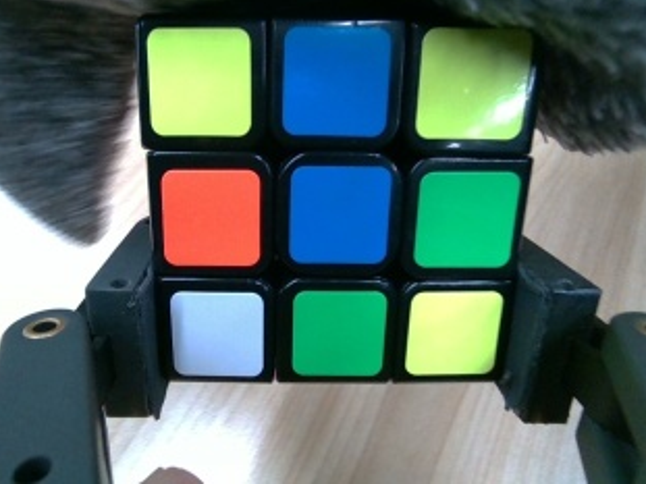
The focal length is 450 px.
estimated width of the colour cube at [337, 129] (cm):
6.2
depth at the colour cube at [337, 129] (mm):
71
